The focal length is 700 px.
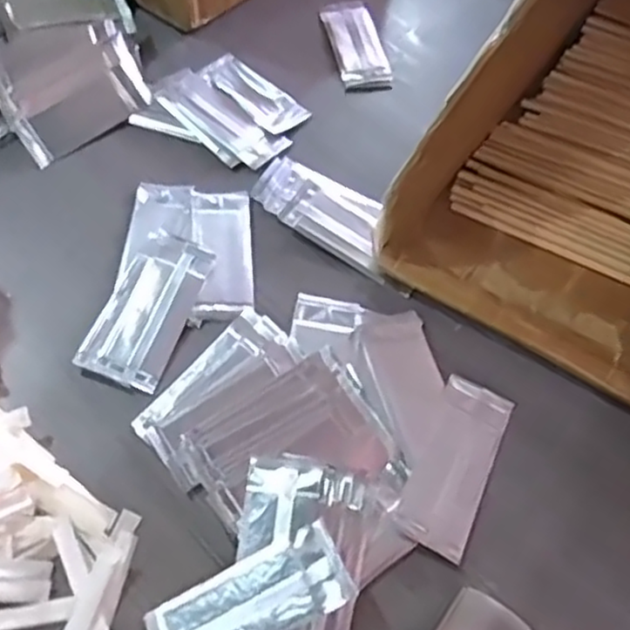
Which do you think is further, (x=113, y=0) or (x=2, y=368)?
(x=113, y=0)

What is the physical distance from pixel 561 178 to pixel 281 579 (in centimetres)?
39.8

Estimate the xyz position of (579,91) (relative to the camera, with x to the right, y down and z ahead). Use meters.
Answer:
(0.242, -0.207, 0.643)

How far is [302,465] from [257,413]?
0.051 metres

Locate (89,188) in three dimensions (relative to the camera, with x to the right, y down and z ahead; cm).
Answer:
(-20.5, -11.5, 61.2)

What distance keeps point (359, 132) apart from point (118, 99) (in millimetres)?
231

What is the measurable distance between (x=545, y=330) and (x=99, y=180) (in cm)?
39.7

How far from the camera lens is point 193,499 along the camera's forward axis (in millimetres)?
466

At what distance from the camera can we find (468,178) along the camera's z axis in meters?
0.597

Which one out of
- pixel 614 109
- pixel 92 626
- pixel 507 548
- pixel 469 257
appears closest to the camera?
pixel 92 626

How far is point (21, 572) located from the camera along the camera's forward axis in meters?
0.432

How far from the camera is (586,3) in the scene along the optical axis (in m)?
0.606

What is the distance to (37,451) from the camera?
0.459 m

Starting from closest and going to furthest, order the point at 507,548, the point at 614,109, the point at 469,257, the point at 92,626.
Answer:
the point at 92,626
the point at 507,548
the point at 469,257
the point at 614,109

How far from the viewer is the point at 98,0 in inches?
26.20

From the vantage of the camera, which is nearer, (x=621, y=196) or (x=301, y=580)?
(x=301, y=580)

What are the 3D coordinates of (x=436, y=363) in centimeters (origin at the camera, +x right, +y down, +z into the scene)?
(8.9, 3.5, 52.7)

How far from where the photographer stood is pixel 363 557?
0.453 meters

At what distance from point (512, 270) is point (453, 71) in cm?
33.8

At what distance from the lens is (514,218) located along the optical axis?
22.73 inches

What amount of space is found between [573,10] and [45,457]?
55.9cm

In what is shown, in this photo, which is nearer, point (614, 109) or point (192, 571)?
point (192, 571)

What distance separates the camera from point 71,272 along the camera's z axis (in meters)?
0.603
